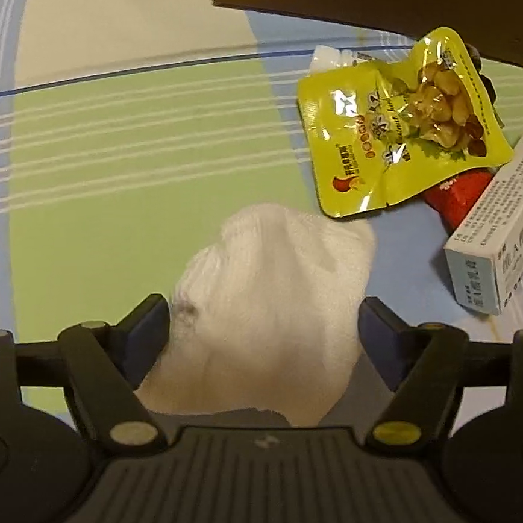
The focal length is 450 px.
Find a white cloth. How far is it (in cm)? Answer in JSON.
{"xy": [272, 294], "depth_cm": 13.7}
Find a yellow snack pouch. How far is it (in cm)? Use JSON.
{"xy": [393, 120], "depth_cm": 21.5}
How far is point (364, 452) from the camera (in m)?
0.057
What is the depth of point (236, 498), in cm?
4.7
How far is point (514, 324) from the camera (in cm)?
20.1
